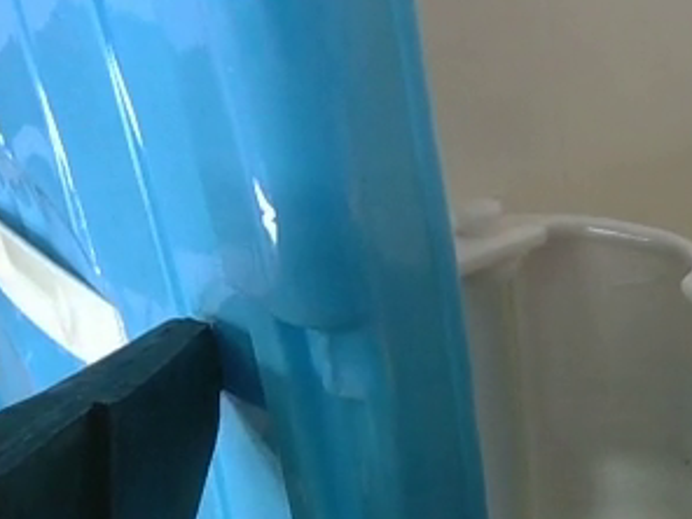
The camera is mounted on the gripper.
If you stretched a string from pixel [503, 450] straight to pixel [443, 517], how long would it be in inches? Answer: 0.7 inches.
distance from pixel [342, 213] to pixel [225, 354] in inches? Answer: 1.6 inches.
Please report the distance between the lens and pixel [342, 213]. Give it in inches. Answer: 4.2 inches.
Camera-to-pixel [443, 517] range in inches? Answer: 4.7 inches.
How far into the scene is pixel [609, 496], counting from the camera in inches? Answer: 5.4 inches.
